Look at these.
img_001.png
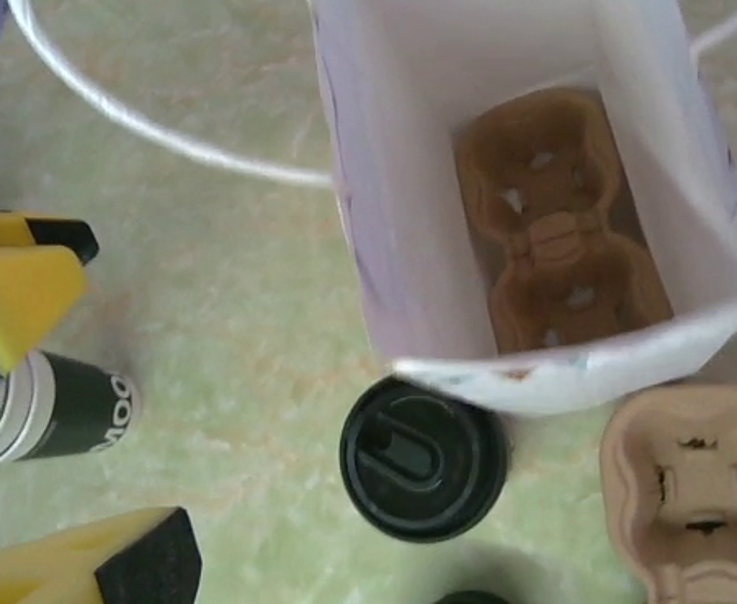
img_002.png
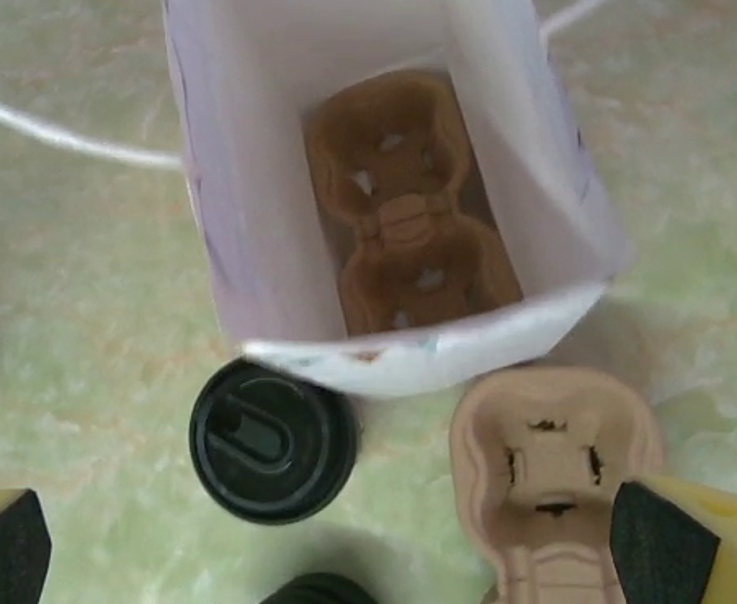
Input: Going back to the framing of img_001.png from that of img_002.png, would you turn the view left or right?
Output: left
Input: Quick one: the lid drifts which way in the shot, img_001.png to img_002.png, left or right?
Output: left
